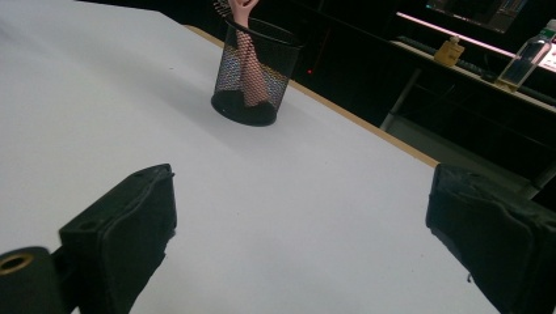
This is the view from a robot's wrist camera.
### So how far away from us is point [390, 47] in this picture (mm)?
Around 1061 mm.

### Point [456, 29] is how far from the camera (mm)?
Around 1373 mm.

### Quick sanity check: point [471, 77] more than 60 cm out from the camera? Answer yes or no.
Yes.

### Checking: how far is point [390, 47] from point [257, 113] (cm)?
Around 93.2 cm.

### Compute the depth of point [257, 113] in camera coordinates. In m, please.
Around 0.325 m.

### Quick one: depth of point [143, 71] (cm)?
Around 35.4 cm.

